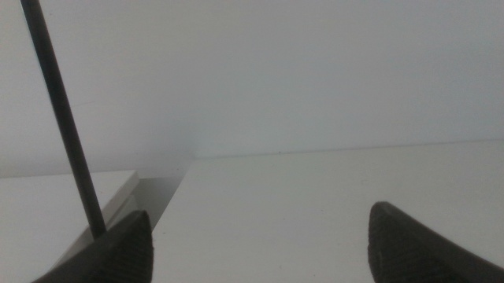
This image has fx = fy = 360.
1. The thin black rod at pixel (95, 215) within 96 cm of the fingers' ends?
Yes
